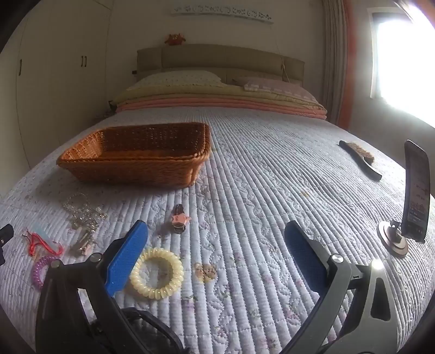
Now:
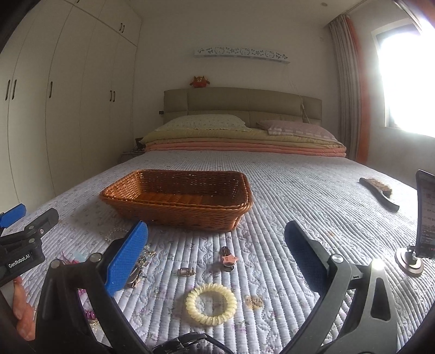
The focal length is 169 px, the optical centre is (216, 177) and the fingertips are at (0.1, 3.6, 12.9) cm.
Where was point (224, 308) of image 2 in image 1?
[169, 278]
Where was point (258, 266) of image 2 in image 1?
[215, 228]
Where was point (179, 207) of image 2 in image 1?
[129, 161]
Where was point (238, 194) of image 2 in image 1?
[197, 145]
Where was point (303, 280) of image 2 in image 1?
[268, 249]
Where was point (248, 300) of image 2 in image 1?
[199, 270]
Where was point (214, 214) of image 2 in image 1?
[165, 167]
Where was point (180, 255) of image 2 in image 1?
[131, 215]
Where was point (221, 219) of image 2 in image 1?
[174, 173]
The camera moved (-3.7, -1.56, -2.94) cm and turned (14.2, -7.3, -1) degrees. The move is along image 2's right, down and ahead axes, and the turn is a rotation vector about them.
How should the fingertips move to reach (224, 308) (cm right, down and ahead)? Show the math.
In image 1: (169, 278)
Lens distortion: too large to triangulate
Estimated depth: about 13.9 cm
Right of the camera: about 0.8 cm
Down from the camera: about 13.9 cm
From the fingertips = (right, down, depth) - fingertips = (0.8, 13.9, 13.9) - (0.1, 3.6, 12.9) = (0.7, 10.3, 1.0) cm
Would the fingertips close on that exact spot? no
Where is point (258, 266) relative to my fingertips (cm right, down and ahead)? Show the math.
In image 1: (215, 228)
Lens distortion: too large to triangulate
Estimated depth: about 20.1 cm
Right of the camera: about 5.7 cm
Down from the camera: about 12.1 cm
From the fingertips = (right, down, depth) - fingertips = (5.7, 12.1, 20.1) - (0.1, 3.6, 12.9) = (5.6, 8.5, 7.2) cm
Would the fingertips close on that exact spot? no
